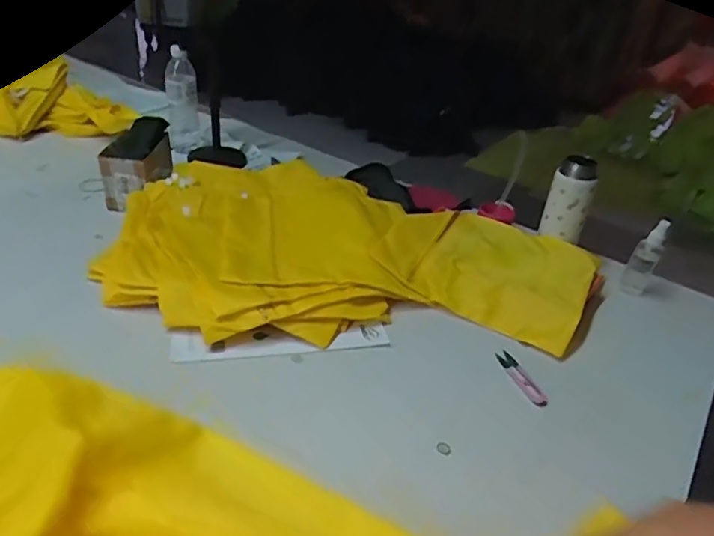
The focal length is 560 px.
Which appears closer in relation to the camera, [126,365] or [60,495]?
[60,495]

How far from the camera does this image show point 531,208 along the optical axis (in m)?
1.003

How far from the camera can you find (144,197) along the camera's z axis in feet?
3.067

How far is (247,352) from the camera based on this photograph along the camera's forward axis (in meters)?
0.738

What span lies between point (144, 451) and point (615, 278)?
82.4 cm

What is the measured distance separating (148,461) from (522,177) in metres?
0.754

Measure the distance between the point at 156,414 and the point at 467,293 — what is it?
0.497 meters

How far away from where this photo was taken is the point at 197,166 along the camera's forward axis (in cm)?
100.8

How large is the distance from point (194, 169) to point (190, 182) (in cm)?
3.5

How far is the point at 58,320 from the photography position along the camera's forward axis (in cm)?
79.4

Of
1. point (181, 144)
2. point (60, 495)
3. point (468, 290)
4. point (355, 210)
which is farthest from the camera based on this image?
point (181, 144)

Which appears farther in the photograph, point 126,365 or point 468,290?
point 468,290

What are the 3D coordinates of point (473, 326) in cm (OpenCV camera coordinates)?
(17.0, 8.5, 81.5)

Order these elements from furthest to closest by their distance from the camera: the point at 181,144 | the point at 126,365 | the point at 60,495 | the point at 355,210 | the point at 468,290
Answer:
the point at 181,144, the point at 355,210, the point at 468,290, the point at 126,365, the point at 60,495

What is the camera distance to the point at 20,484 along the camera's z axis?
0.448 metres

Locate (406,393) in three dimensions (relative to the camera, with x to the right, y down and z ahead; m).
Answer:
(0.067, 0.171, 0.764)

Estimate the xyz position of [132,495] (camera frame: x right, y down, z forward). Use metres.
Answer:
(-0.188, 0.190, 0.467)

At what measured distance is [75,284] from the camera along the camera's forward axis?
0.848 meters

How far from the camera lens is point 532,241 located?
0.964 metres

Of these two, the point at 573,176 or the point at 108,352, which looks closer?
the point at 108,352

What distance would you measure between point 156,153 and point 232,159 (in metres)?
0.176

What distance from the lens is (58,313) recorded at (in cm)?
80.4

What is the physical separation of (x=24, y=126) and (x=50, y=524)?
1.073m
